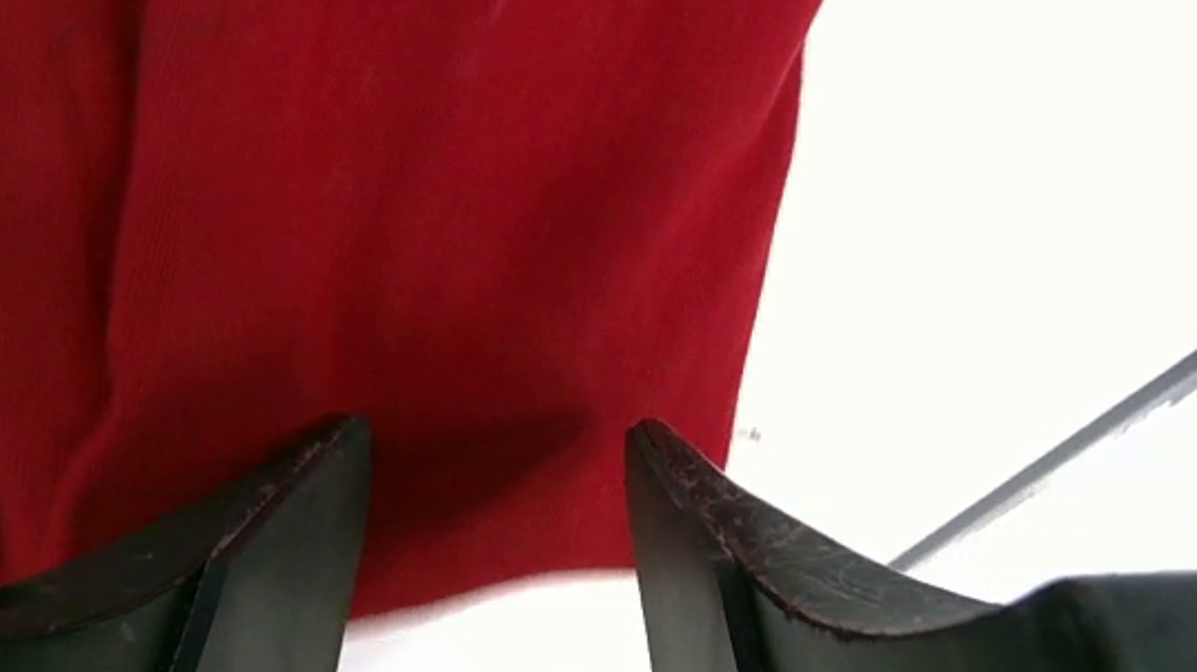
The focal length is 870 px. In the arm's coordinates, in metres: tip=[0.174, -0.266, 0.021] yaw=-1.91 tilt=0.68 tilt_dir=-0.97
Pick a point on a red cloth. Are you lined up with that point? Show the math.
Red cloth: at (241, 114)
Where the gripper would land, going straight down: (468, 407)
Offset right in the picture ≈ -0.035 m
Offset up in the picture ≈ 0.053 m
Picture right, in the arm's axes = (cos(yaw), sin(yaw)) = (cos(-1.91), sin(-1.91)) = (-0.333, -0.943)
Picture up, in the arm's axes = (-sin(yaw), cos(yaw)) = (0.943, -0.333)
Move = offset right * picture right + offset up * picture up = -0.035 * (-0.333, -0.943) + 0.053 * (0.943, -0.333) = (0.062, 0.015) m
Target = tip + move = (0.174, -0.266) + (0.062, 0.015) = (0.236, -0.251) m
Length of the move = sqrt(0.062^2 + 0.015^2) = 0.064 m
Lined up (within 0.02 m)? 0.064 >= 0.02, so no
